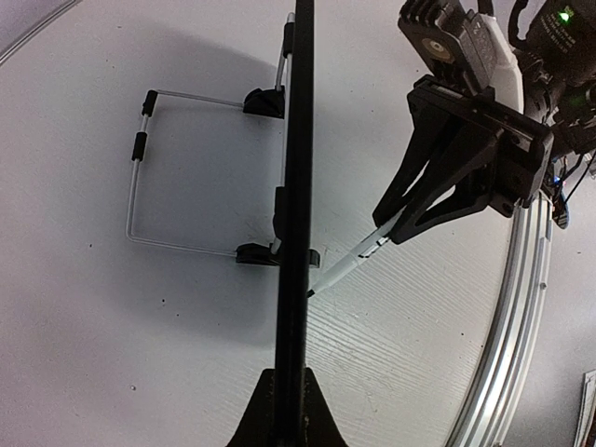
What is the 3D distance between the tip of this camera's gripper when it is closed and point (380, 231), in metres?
0.107

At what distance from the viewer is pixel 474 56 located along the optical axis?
0.111 meters

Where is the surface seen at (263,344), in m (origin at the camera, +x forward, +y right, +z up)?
(0.259, -0.023, -0.109)

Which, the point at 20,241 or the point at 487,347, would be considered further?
the point at 487,347

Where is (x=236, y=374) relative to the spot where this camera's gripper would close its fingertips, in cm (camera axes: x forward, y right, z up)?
(15.1, -4.6, -8.2)

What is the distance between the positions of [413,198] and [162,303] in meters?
0.209

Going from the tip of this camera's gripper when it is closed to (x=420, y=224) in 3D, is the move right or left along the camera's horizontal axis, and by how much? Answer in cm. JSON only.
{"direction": "right", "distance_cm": 7.7}

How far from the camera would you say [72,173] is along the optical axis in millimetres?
250

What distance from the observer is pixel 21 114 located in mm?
246

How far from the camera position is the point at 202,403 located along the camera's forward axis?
23.0cm

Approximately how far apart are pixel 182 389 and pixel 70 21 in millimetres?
454

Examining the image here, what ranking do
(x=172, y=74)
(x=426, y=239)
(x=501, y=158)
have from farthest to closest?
(x=426, y=239) → (x=172, y=74) → (x=501, y=158)

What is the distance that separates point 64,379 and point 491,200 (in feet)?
1.181

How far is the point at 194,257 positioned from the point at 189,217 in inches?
1.43

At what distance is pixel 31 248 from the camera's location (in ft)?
0.723

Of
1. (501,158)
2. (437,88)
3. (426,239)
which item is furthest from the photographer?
(426,239)

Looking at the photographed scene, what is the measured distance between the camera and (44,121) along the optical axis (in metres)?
0.253

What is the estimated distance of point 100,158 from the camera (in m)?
0.262

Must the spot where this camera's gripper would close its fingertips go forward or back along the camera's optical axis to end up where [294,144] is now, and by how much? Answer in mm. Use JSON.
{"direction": "back", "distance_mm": 24}

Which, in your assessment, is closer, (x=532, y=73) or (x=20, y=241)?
(x=532, y=73)

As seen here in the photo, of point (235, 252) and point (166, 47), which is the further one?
point (166, 47)

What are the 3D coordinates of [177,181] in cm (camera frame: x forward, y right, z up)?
(27.8, -10.3, 3.4)

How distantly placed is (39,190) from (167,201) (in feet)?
0.435

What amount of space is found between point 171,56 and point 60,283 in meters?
0.267

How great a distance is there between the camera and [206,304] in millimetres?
255

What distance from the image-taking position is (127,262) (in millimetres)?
246

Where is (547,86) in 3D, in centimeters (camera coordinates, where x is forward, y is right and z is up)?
(15.9, 18.2, 9.3)
